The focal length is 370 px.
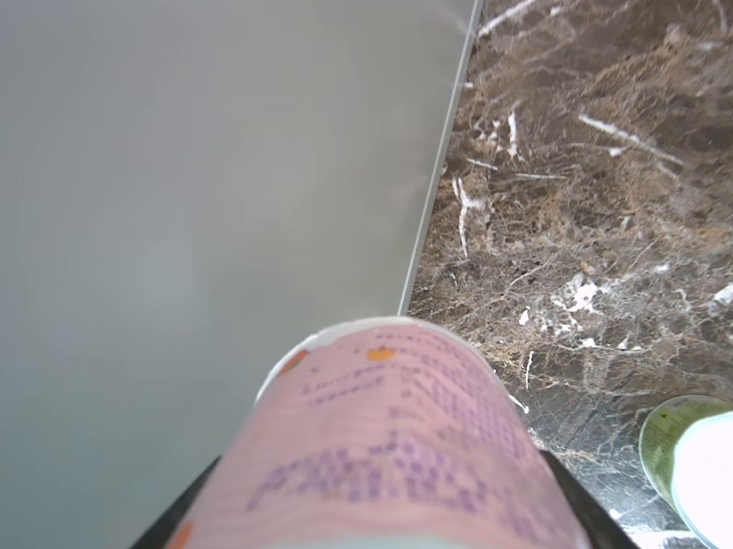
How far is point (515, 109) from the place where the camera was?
322 mm

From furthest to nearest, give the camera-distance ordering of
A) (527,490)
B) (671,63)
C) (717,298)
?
(671,63) > (717,298) > (527,490)

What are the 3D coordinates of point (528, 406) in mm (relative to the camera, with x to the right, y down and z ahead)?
(128, 97, 284)

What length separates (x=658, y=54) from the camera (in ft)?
0.926

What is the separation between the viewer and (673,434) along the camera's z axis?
0.209 m

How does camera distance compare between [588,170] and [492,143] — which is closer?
[588,170]

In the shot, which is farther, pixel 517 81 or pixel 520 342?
pixel 517 81

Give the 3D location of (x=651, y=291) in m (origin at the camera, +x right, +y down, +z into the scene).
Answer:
(0.213, 0.012, 0.262)

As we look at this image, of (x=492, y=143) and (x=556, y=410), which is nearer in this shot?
(x=556, y=410)

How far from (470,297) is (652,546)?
0.655 feet

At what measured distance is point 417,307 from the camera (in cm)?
33.2

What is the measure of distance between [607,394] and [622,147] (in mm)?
183

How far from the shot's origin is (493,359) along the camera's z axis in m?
0.299

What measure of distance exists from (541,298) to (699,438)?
0.407 ft

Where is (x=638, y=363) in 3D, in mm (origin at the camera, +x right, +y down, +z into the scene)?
(200, 61, 260)

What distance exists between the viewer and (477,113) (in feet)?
1.101

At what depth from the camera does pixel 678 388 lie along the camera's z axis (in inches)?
9.77

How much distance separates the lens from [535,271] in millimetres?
296

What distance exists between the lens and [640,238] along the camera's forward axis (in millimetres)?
270

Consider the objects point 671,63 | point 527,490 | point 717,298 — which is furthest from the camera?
point 671,63

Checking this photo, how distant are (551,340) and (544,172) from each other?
133 millimetres

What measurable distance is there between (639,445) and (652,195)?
0.174m

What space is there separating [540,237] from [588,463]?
16.4 cm
